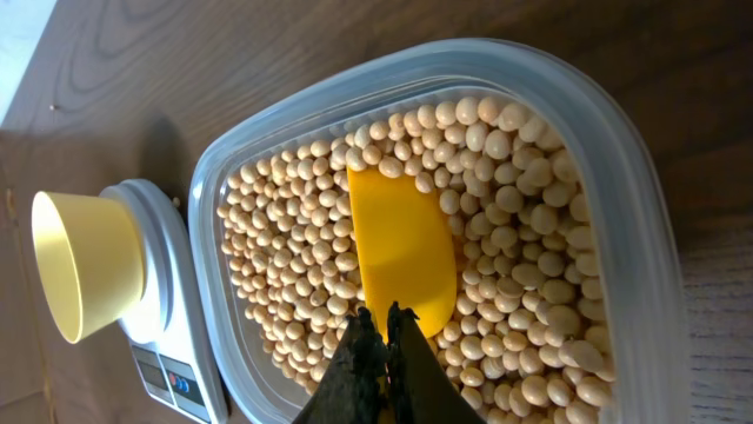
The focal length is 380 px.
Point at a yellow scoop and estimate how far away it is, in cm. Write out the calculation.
Location: (404, 237)
Endpoints: (359, 256), (452, 243)
Size in pixels = √((452 - 359)² + (256 - 243)²) = 94 px
True size ≈ 2.8 cm
Depth = focal length × true size / size in pixels = 380 × 2.8 / 94 = 11.3 cm
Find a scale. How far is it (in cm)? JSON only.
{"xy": [162, 325], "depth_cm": 31.4}
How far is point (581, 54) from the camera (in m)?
0.13
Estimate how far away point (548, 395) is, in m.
0.10
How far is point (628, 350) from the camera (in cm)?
6.9
